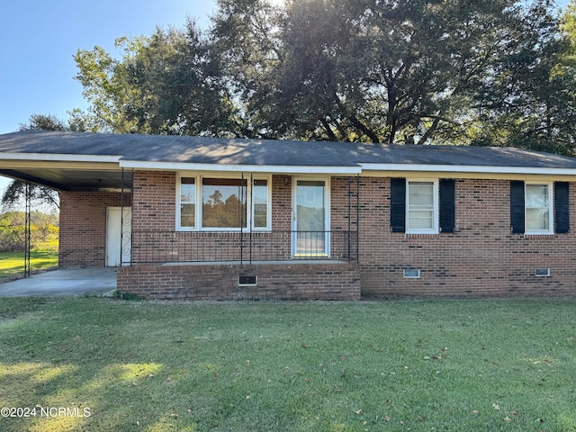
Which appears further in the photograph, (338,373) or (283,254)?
(283,254)

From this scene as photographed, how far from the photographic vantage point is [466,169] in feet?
27.9

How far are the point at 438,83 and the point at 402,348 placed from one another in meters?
14.1

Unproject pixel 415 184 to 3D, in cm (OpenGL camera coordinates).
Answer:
(310, 78, -887)

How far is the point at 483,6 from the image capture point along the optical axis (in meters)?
14.5

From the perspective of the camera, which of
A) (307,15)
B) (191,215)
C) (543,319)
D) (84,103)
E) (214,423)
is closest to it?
(214,423)

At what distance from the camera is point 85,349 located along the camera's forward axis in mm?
4414

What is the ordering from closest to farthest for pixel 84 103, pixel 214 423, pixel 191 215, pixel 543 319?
1. pixel 214 423
2. pixel 543 319
3. pixel 191 215
4. pixel 84 103

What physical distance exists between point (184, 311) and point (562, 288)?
9068mm

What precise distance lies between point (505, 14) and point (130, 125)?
67.6 feet

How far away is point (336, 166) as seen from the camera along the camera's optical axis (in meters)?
7.82

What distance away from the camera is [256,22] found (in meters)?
17.8

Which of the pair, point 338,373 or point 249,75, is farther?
point 249,75

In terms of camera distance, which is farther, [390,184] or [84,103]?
[84,103]

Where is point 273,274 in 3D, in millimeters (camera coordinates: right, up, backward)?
(-312, -1238, -7660)

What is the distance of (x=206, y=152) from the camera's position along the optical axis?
8570mm

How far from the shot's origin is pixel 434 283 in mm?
8797

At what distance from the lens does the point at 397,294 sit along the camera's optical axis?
862 cm

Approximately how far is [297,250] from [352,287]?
5.44 ft

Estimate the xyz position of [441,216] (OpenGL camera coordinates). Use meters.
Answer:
(3.71, -0.01, -8.81)

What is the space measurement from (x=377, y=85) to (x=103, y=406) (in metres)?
17.1

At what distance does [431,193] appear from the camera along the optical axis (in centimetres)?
889

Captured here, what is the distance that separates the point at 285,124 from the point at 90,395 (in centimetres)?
1592
